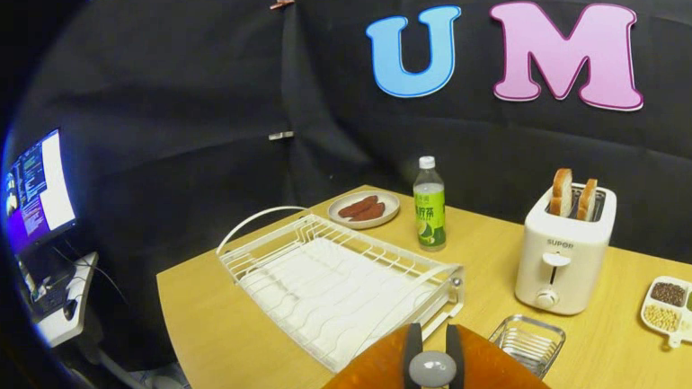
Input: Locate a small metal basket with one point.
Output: (527, 341)
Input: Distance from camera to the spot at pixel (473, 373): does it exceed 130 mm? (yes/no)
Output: No.
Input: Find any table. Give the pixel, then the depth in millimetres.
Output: (645, 377), 136 mm
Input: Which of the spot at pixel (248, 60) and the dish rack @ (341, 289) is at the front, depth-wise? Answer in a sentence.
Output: The nearer one is the dish rack @ (341, 289).
